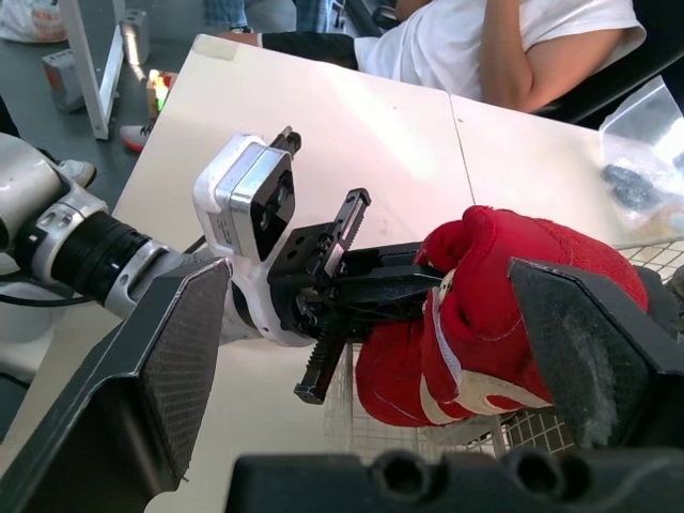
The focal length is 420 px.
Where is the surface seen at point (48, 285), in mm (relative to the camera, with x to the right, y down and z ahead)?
(-198, 21, 279)

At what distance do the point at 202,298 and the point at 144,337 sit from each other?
20 millimetres

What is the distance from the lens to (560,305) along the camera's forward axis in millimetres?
81

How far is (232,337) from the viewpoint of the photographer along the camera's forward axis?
257mm

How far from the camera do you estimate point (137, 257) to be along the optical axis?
0.858 feet

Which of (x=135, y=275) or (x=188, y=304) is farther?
(x=135, y=275)

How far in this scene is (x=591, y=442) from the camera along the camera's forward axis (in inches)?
2.82

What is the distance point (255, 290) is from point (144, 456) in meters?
0.133

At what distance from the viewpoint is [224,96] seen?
20.03 inches

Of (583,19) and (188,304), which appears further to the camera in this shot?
(583,19)

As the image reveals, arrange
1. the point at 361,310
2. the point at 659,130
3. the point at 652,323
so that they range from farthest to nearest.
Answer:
the point at 659,130 → the point at 361,310 → the point at 652,323

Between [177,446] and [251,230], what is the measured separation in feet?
0.363

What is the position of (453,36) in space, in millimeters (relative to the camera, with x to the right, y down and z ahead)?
(230, -455, 870)

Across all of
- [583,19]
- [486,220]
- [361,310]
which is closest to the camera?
[486,220]

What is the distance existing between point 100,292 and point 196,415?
0.221 metres

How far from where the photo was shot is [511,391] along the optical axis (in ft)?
0.422

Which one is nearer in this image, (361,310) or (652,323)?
(652,323)

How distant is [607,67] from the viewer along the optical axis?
2.779ft

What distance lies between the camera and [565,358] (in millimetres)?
80

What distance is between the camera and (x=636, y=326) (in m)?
0.066

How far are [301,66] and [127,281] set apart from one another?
439 millimetres

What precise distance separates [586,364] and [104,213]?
0.955 feet

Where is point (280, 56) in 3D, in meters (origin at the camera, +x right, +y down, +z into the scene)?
(-0.089, -0.279, 0.587)
